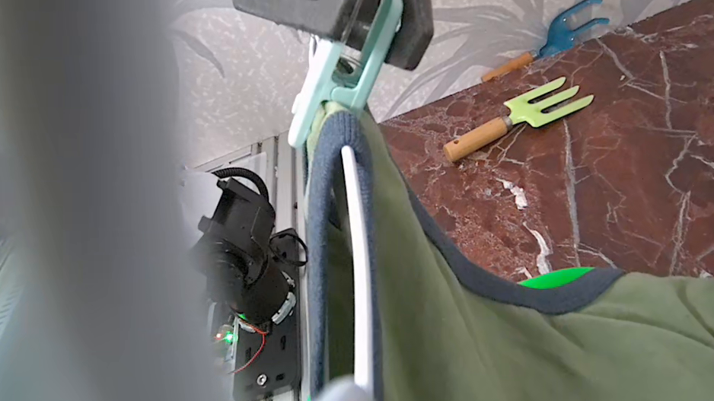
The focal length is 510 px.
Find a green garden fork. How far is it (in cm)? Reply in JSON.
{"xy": [529, 108], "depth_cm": 64.8}
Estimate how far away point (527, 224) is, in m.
0.54
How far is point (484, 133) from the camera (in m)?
0.63
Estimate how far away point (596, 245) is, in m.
0.49
